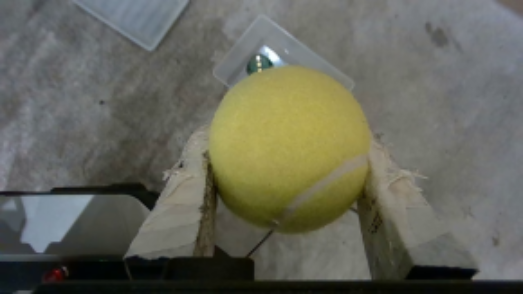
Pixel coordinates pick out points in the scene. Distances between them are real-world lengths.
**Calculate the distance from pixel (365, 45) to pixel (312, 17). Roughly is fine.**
15 cm

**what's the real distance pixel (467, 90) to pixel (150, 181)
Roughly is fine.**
81 cm

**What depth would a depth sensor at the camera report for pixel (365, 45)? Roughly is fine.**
65 cm

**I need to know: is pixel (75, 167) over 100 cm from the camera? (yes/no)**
No

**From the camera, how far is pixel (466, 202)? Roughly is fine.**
62 cm

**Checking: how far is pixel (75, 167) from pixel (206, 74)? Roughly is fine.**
41 cm

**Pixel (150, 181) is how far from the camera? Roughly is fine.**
65 cm

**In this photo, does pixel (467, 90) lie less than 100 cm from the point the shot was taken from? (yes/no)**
Yes

